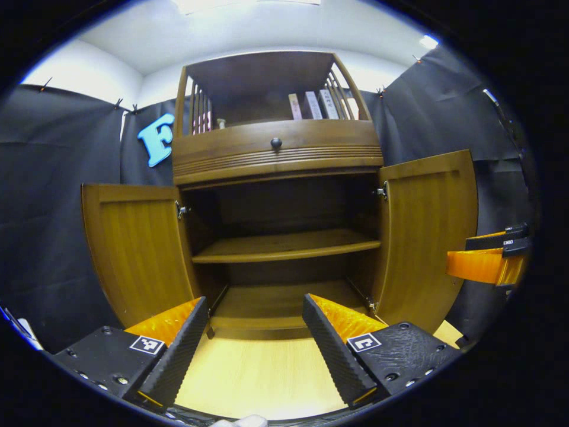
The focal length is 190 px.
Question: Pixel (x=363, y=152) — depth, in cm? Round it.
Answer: 41 centimetres.

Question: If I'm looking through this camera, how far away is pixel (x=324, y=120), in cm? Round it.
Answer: 41 centimetres.

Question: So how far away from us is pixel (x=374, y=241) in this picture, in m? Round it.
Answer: 0.46 metres.

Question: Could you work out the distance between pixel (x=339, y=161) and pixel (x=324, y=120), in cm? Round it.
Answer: 13 centimetres.

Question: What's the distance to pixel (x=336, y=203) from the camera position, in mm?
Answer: 788 millimetres.

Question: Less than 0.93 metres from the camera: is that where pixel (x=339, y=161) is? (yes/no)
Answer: Yes.

